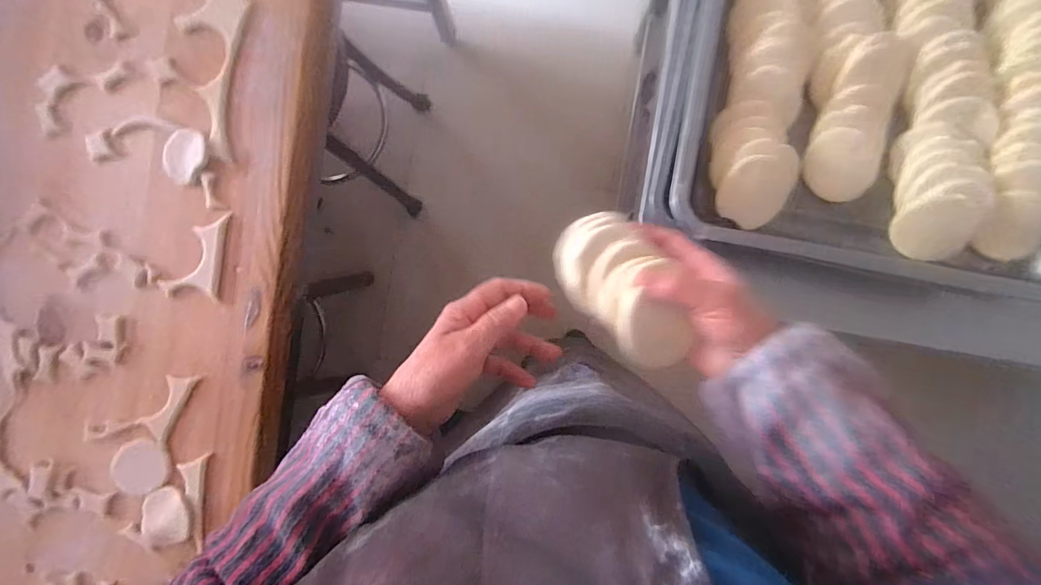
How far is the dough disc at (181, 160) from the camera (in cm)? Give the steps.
Edge pixels: (184, 128), (184, 185)
Physical size ≈ 6.9 cm
Apparent size = 185 − 128 = 57 px
Focal length ≈ 450 px
Distance = focal length × physical size / apparent size = 450 × 6.9 / 57 = 54.5 cm
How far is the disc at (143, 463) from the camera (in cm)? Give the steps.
Edge pixels: (109, 467), (170, 467)
Physical size ≈ 7.4 cm
Apparent size = 170 − 109 = 61 px
Distance = focal length × physical size / apparent size = 450 × 7.4 / 61 = 54.6 cm
